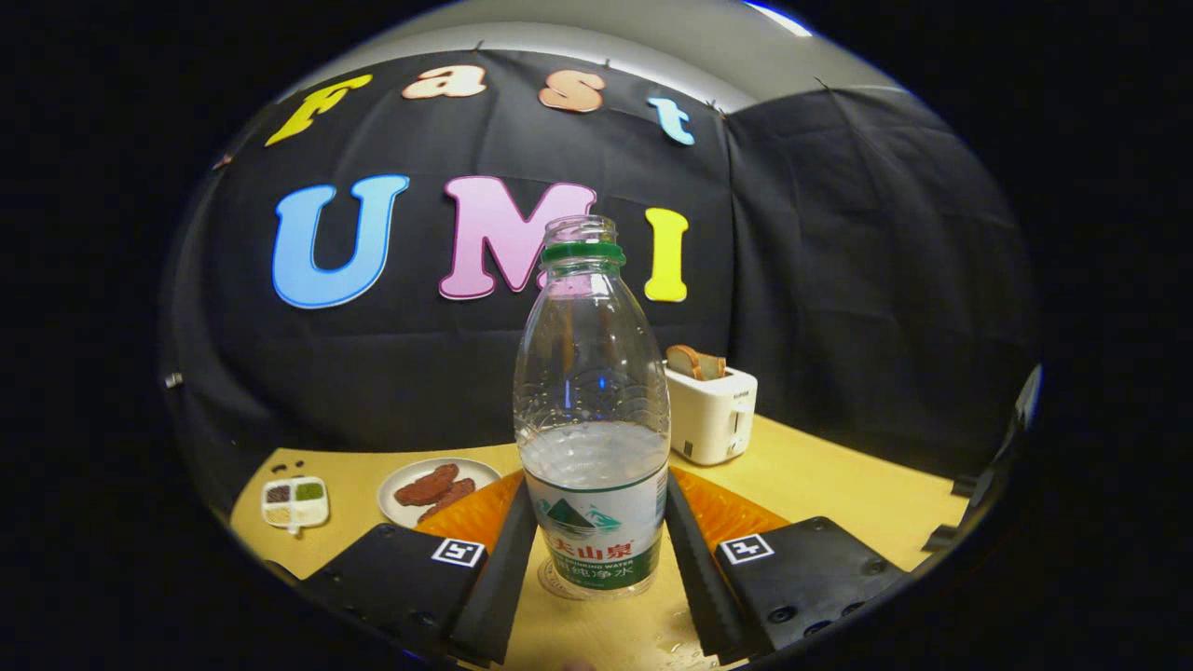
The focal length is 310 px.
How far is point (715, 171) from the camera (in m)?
0.91
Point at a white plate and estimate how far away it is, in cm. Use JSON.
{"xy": [397, 485], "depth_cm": 34.7}
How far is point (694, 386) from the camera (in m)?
0.45
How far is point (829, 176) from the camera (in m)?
0.67
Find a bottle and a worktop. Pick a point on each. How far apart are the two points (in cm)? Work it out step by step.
Bottle: at (594, 419), depth ≈ 10.1 cm
Worktop: at (840, 494), depth ≈ 31.0 cm
Difference across the image ≈ 43.3 cm
Depth difference = 31.0 − 10.1 = 20.9 cm
Straight-line distance = √(difference across the image² + depth difference²) = √(43.3² + 20.9²) = 48.1 cm
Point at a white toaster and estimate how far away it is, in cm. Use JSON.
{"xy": [713, 416], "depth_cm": 43.5}
